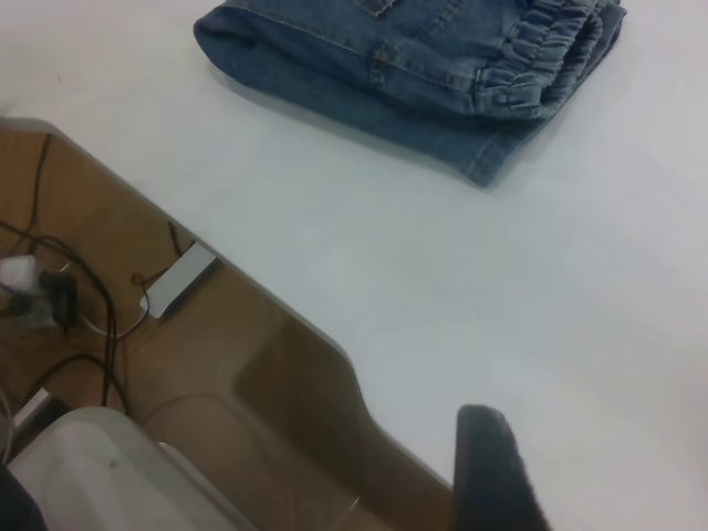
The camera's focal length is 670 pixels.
Input: Find the pants and give the pixel.
Output: x=387, y=45
Input: Measured from the camera, is the spot at x=574, y=370 farther than the spot at x=155, y=40?
Output: Nope.
Input: quick q: the pale grey casing seen at x=101, y=476 under 40 cm from the cam?
Output: Nope.
Input: Does the small white box seen at x=183, y=277 fall at a range of less than 340 cm from the camera?
Output: Yep.
